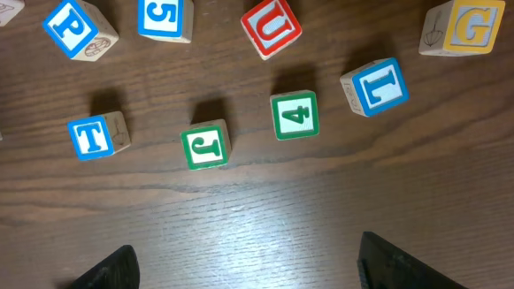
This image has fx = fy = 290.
Looking at this image, is the gripper to the left of the block at (461, 26)?
[a] Yes [b] No

a

Taking the block at (461, 26) as the fixed target, in which direction, right or left, must the cube at (375, 87) travel within the frame?
[a] right [b] left

a

To get to the block at (461, 26), does the cube at (375, 87) need to travel up or down in the frame?
[a] down [b] up

b

